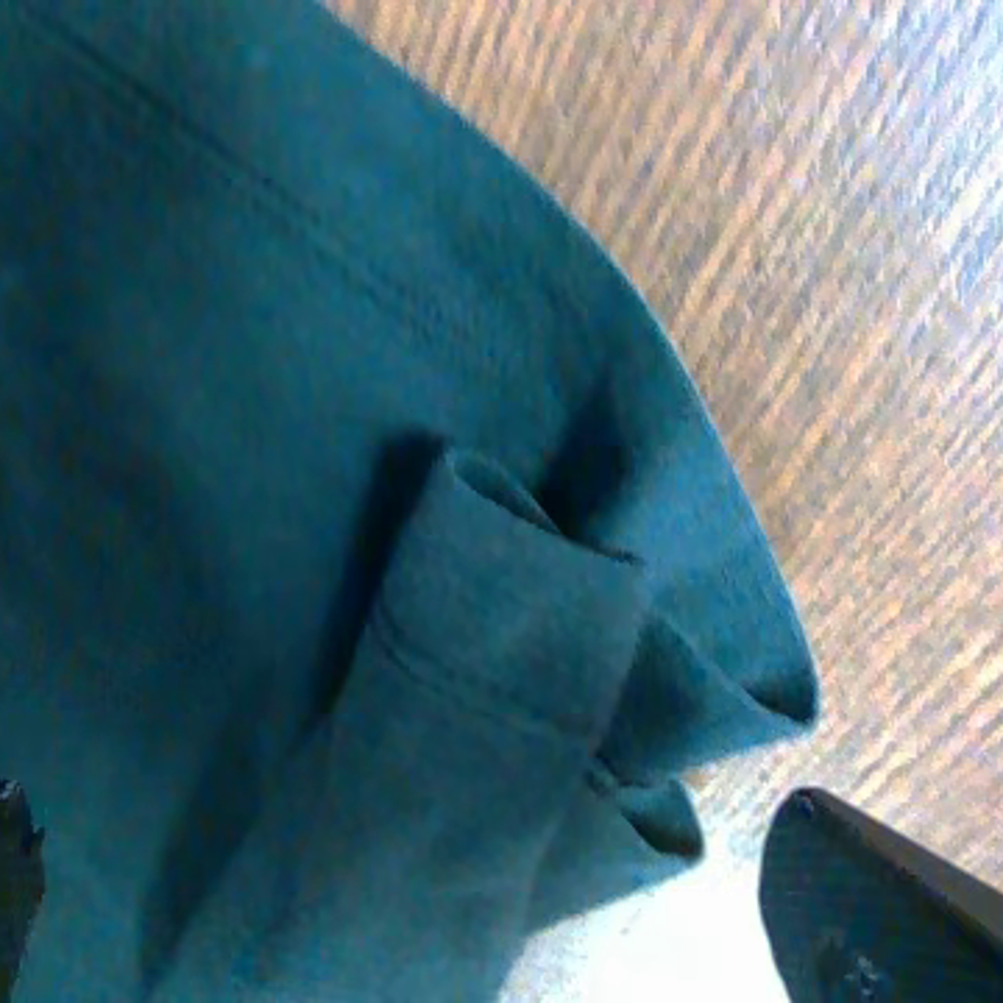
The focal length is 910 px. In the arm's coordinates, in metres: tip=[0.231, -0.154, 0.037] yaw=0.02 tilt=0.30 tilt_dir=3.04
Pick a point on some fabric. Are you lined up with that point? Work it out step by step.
Fabric: pixel (121, 458)
Going straight down, the gripper lands at: (452, 709)
Offset right in the image ≈ -0.061 m
Offset up in the image ≈ 0.019 m
Image right, in the arm's axes = (cos(yaw), sin(yaw)) = (cos(0.02), sin(0.02)) = (1.000, 0.020)
Image up, in the arm's axes = (-sin(yaw), cos(yaw)) = (-0.020, 1.000)
Move = offset right · image right + offset up · image up = -0.061 · (1.000, 0.020) + 0.019 · (-0.020, 1.000) = (-0.061, 0.018) m
New position = tip + move = (0.231, -0.154) + (-0.061, 0.018) = (0.170, -0.136) m
Distance to move = √((-0.061)² + 0.018²) = 0.064 m
Lined up (within 0.02 m)? 0.064 ≥ 0.02, so no
